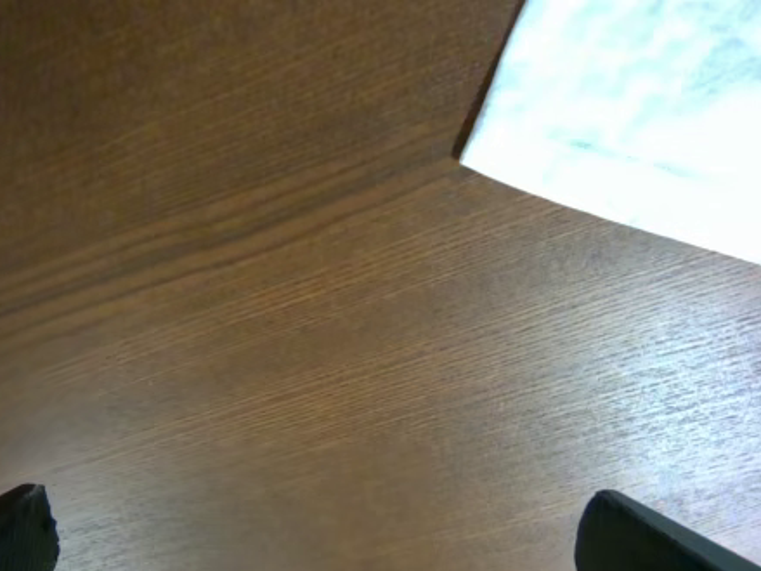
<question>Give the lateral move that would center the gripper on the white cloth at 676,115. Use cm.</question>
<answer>14.7 to the right</answer>
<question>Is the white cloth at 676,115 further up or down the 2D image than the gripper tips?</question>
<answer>up</answer>
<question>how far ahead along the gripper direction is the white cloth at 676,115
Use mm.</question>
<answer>171</answer>
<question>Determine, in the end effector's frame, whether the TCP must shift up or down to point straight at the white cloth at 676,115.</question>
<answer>up</answer>
